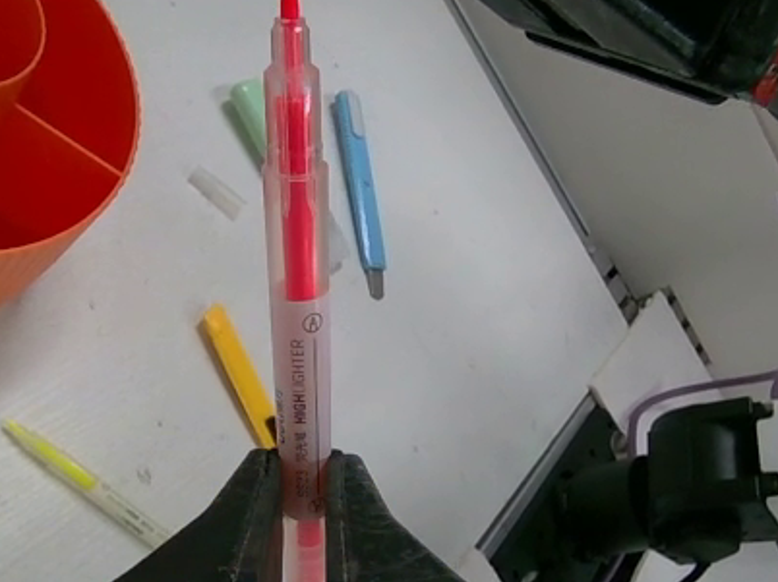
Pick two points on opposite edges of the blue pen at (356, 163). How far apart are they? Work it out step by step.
Physical size ≈ 14.0 cm
Edge pixels: (342, 91), (382, 296)
Size in pixels = √((382 - 342)² + (296 - 91)²) = 209 px
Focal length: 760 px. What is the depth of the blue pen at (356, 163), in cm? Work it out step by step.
Distance from the camera = focal length × physical size / size in pixels = 760 × 14.0 / 209 = 50.9 cm
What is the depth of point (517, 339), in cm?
56.8
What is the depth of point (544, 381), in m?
0.575
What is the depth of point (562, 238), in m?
0.654
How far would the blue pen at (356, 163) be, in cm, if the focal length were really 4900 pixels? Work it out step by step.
Distance from the camera = focal length × physical size / size in pixels = 4900 × 14.0 / 209 = 328.2 cm
